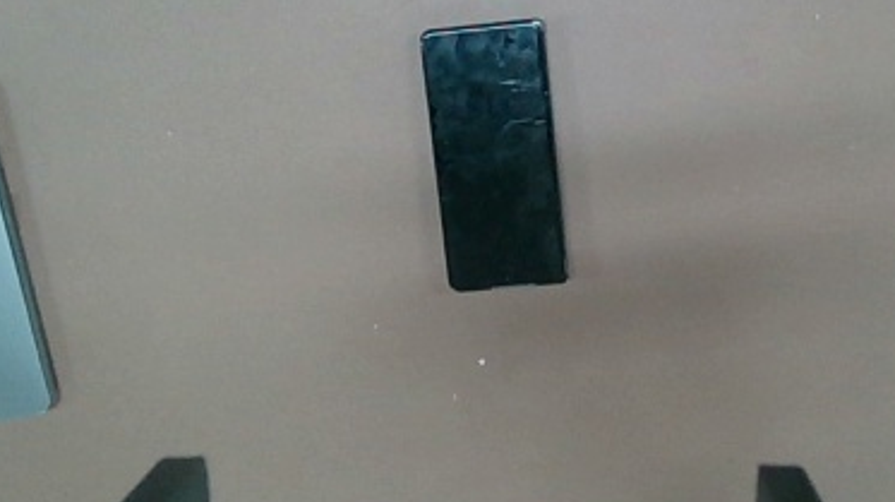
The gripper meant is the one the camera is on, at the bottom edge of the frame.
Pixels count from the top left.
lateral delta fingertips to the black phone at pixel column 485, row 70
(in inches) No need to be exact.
Left: 1 inch
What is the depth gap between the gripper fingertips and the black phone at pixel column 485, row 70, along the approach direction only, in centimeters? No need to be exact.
39 centimeters
